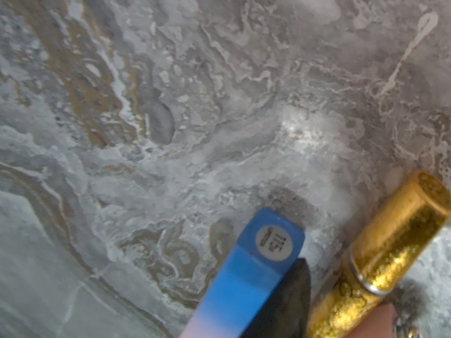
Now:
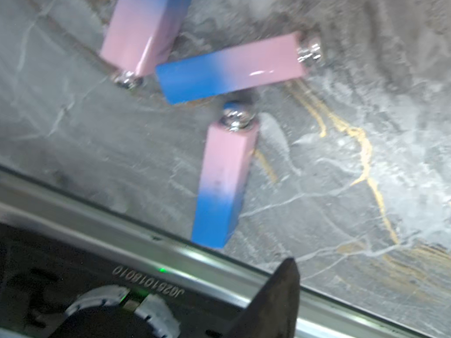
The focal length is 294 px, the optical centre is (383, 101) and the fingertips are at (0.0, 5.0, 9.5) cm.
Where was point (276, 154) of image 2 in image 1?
out of view
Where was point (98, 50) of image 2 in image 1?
[156, 314]
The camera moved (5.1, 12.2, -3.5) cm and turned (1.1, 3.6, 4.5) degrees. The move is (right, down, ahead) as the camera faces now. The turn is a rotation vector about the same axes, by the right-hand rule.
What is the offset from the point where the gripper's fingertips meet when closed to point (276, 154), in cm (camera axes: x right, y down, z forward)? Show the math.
Same point in image 1: out of view, so can't triangulate
Depth ≈ 17.1 cm
Right of the camera ≈ -6.3 cm
Down from the camera ≈ 2.9 cm
From the fingertips = (right, down, depth) - fingertips = (-6.3, 2.9, 17.1) - (0.0, 5.0, 9.5) = (-6.3, -2.1, 7.6) cm
Between the fingers? no
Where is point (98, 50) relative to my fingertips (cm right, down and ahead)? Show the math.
Same point in image 1: (156, 314)
Lens distortion: small
With the camera's turn undone = (156, 314) rotated by (-1.1, -3.6, -4.5) degrees = (140, 353)
Shift in y = 353 - 50 = 303 px
Pixels from centre = 353 - 101 = 252 px
Depth = (focal length × move down - pixels from centre × move ahead) / shift = (294 × 12.2 - 252 × (-3.5)) / 303 = (3586.8 - (-882)) / 303 = 4468.8 / 303 = 14.7 cm
Right of the camera ≈ -14.3 cm
Down from the camera ≈ -2.4 cm
From the fingertips = (right, down, depth) - fingertips = (-14.3, -2.4, 14.7) - (0.0, 5.0, 9.5) = (-14.3, -7.4, 5.2) cm
Between the fingers? no
